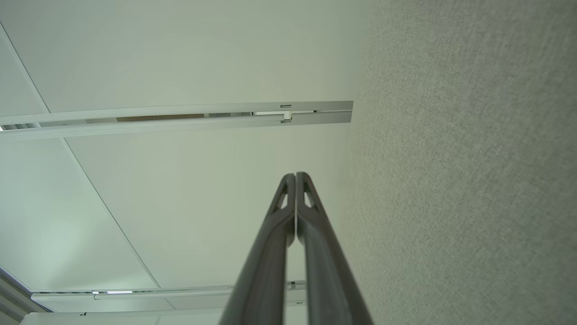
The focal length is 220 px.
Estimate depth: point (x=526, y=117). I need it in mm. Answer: 115
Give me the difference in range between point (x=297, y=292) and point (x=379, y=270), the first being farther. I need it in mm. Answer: 926
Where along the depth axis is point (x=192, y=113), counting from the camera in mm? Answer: 711
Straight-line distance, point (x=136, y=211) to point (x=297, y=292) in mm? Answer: 913
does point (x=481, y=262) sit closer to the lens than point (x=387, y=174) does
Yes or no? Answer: Yes
